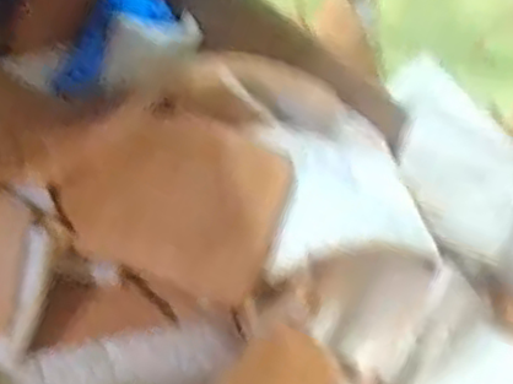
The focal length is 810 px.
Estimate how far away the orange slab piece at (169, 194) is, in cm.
62.3
